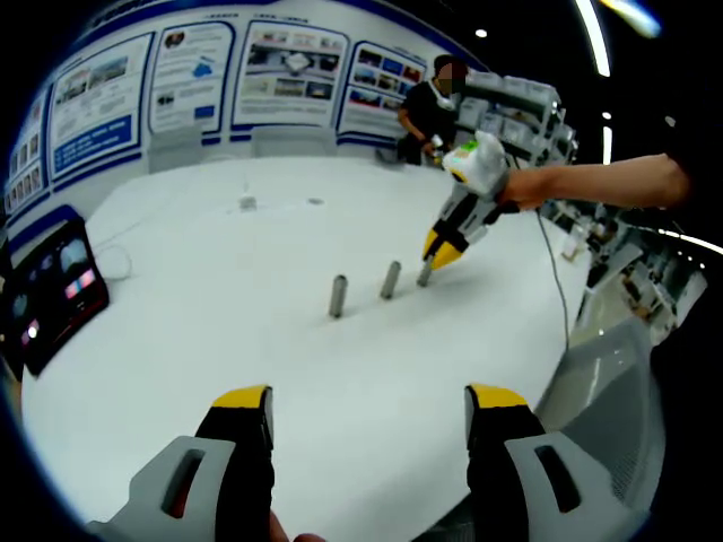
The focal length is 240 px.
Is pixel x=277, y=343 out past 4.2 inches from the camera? Yes.
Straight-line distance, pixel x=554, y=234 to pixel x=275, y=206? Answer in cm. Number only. 133.6
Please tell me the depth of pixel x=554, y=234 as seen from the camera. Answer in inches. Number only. 39.4
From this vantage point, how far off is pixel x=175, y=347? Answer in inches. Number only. 7.6
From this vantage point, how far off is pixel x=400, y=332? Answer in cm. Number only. 28.4
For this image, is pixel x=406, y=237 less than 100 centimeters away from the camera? Yes.
